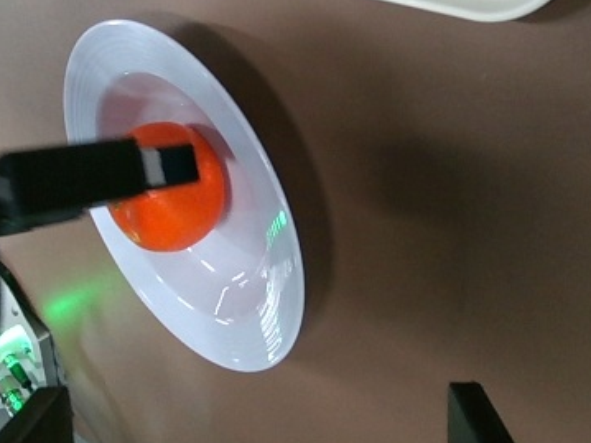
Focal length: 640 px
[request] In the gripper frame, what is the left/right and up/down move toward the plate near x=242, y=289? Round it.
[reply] left 2cm, then down 4cm
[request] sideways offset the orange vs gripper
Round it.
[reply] left 6cm
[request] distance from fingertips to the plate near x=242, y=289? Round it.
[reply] approximately 22cm
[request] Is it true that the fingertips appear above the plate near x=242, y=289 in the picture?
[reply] no
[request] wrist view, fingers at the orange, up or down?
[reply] up
